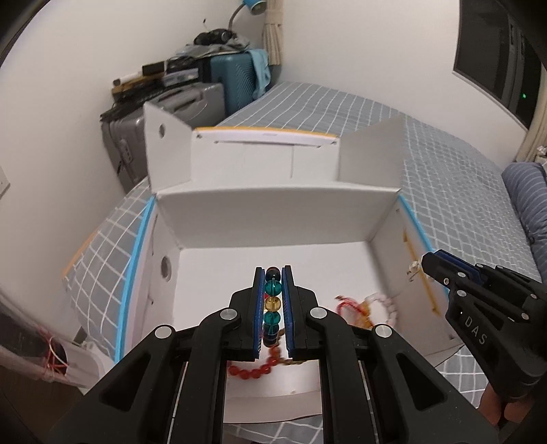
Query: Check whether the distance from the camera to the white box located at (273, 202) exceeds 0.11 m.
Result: Yes.
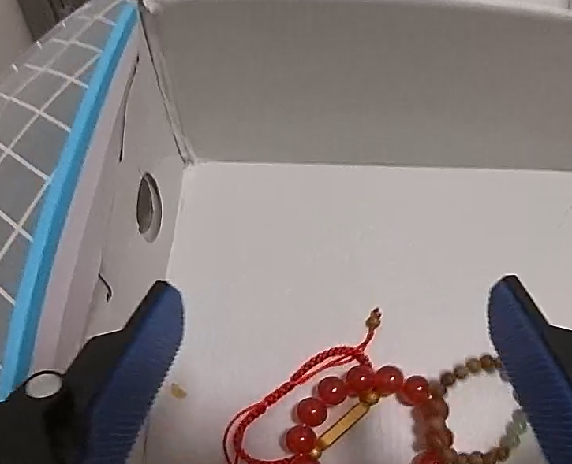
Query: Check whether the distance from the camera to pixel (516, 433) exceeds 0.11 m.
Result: Yes.
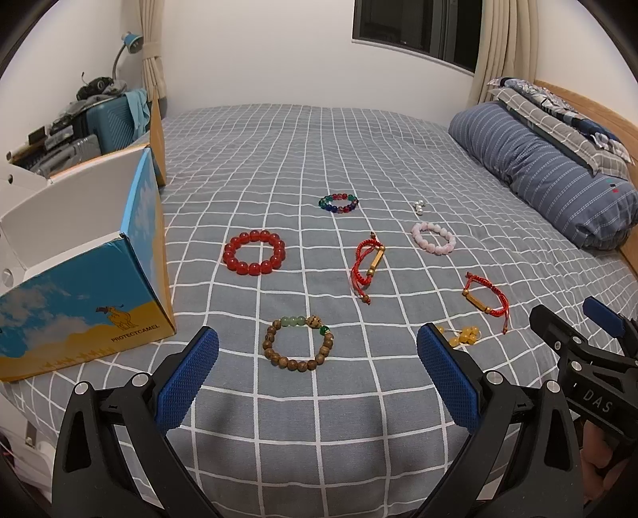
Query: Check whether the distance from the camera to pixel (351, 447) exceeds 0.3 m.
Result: No.
